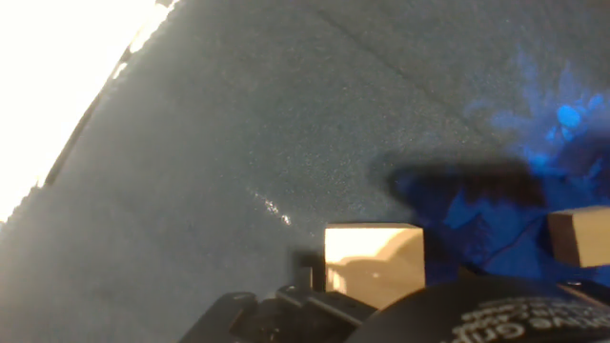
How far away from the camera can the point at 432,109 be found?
0.262 metres

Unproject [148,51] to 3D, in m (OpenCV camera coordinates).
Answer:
(-0.104, -0.077, 0.276)

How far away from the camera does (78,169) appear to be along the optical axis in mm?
276

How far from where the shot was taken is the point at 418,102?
26.3cm

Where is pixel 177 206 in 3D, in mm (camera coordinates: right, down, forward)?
(-83, 21, 270)

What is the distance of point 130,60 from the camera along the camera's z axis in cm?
27.7

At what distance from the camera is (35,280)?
10.78 inches

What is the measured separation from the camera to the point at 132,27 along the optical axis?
27.8cm

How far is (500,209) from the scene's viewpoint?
0.256 meters

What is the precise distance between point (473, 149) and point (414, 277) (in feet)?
0.313

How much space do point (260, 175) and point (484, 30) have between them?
0.163 meters

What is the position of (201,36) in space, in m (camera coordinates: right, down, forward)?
(-0.069, -0.087, 0.274)

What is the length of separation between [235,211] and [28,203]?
135 mm

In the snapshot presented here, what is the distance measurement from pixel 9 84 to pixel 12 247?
10.6 centimetres

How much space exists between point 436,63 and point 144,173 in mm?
193

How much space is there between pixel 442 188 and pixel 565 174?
71 millimetres

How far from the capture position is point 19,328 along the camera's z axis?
273mm

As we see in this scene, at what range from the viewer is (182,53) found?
275 mm
